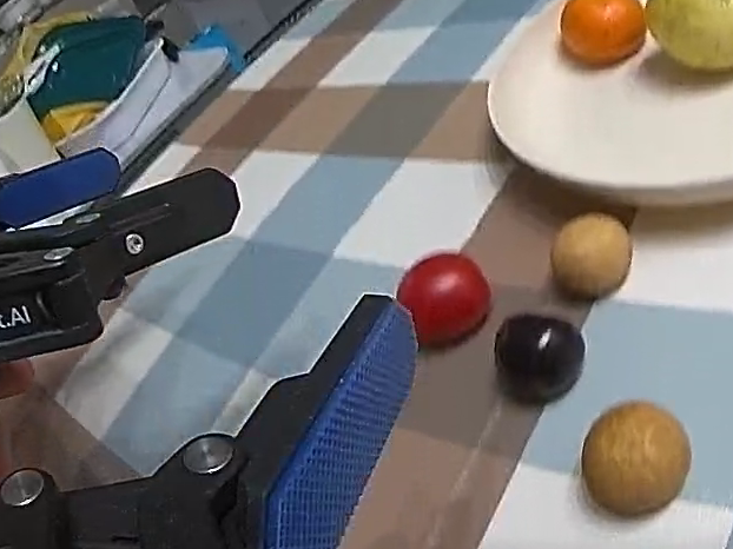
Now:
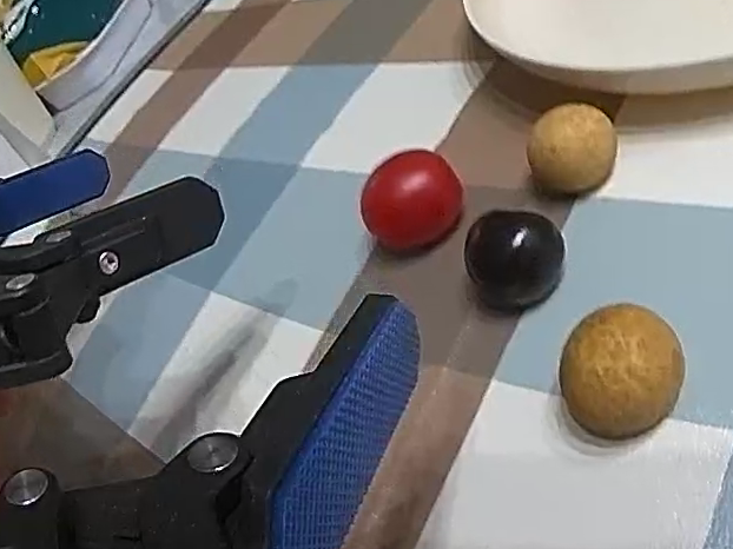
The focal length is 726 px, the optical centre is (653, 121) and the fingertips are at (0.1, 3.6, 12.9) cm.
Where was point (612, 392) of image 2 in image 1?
[628, 477]
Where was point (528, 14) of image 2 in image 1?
[549, 123]
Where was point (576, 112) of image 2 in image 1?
[595, 223]
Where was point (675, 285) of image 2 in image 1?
[683, 383]
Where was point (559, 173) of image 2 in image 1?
[579, 278]
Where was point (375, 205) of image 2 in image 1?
[410, 302]
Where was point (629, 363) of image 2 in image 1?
[643, 452]
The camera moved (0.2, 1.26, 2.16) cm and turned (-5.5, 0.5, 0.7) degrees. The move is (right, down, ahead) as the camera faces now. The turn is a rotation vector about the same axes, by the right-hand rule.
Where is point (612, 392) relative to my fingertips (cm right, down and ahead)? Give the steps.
Same point in image 1: (628, 477)
Lens distortion: significant, but it mostly cancels in the depth
Corrected for the turn = (628, 477) rotated by (5.5, -0.5, -0.7) degrees = (627, 395)
Shift in x = 627 - 612 = 15 px
Pixels from centre = 627 - 653 = -26 px
Depth = (focal length · move right - pixels from centre · move ahead) / shift = (726 · 0.2 - (-26) · 2.16) / 15 = (145.2 - (-56.16)) / 15 = 201.36 / 15 = 13.4 cm
Right of the camera ≈ -0.8 cm
Down from the camera ≈ 5.3 cm
Offset = (right, down, depth) - fingertips = (-0.8, 5.3, 13.4) - (0.1, 3.6, 12.9) = (-0.9, 1.7, 0.5) cm
Between the fingers? maybe
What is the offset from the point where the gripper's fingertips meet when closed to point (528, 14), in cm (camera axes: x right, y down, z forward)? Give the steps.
Same point in image 1: (549, 123)
Lens distortion: small
Corrected for the turn = (549, 123) rotated by (5.5, -0.5, -0.7) degrees = (542, 54)
Shift in y = 54 - 14 = 40 px
Pixels from centre = 54 - 121 = -67 px
Depth = (focal length · move down - pixels from centre · move ahead) / shift = (726 · 1.26 - (-67) · 2.16) / 40 = (914.76 - (-144.72)) / 40 = 1059.48 / 40 = 26.5 cm
Right of the camera = (x - centre x) · depth / focal length = (528 - 653) · 26.5 / 726 = -4.6 cm
Down from the camera = (y - centre y) · depth / focal length = (14 - 121) · 26.5 / 726 = -3.9 cm
Offset = (right, down, depth) - fingertips = (-4.6, -3.9, 26.5) - (0.1, 3.6, 12.9) = (-4.7, -7.5, 13.6) cm
Between the fingers? no
